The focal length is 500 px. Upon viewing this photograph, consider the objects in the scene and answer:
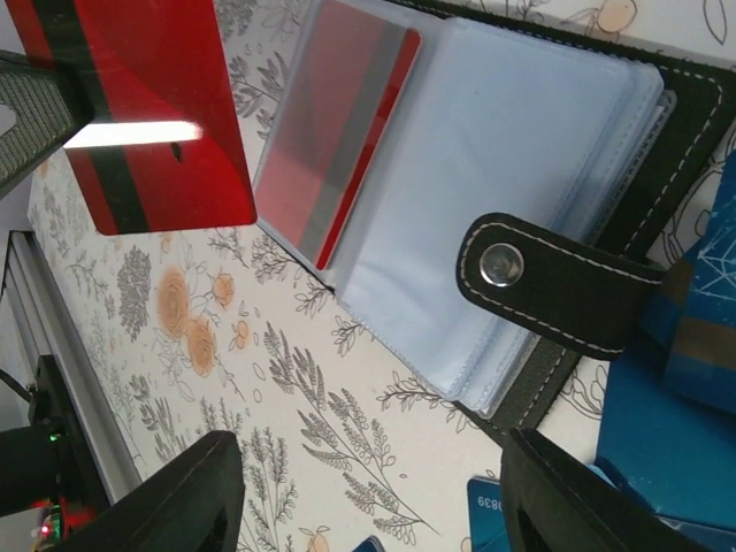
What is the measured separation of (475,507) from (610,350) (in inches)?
2.76

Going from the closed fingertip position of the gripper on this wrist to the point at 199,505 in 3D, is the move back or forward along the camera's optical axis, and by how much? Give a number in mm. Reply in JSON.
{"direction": "back", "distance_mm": 21}

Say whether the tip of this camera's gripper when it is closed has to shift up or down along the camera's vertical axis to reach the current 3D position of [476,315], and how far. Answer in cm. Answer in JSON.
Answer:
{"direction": "up", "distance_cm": 2.4}

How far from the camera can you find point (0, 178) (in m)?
0.139

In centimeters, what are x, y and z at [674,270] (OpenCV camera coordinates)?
(6.8, -0.1, 10.9)

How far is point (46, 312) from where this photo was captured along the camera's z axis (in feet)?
1.546

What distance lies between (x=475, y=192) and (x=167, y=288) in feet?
0.719

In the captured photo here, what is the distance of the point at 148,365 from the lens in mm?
309

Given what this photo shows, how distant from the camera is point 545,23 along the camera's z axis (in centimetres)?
13.4

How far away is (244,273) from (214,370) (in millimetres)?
57

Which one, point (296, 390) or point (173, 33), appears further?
point (296, 390)

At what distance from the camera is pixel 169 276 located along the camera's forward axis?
0.290 metres

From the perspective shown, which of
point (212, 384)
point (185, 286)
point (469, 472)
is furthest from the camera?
point (185, 286)

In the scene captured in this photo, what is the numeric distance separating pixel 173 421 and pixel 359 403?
0.156 m

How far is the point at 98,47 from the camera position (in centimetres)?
13.1

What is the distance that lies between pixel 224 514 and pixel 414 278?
0.085 m

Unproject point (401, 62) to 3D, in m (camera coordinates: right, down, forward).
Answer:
(0.011, -0.066, 0.154)

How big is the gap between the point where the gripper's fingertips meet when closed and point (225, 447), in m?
0.029

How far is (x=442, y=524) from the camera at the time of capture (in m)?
0.154

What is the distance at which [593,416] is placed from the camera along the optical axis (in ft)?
0.405

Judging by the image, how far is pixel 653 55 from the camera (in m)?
0.113

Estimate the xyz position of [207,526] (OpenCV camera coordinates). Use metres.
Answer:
(-0.026, 0.041, 0.080)

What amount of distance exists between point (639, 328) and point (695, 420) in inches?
0.88

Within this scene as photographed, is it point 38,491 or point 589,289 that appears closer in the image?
point 589,289

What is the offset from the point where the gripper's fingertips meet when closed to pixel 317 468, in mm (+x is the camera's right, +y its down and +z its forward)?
(-22, 42, 101)

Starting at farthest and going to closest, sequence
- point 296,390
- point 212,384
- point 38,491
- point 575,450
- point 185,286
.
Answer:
point 38,491 → point 185,286 → point 212,384 → point 296,390 → point 575,450

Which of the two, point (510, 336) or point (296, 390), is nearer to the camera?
point (510, 336)
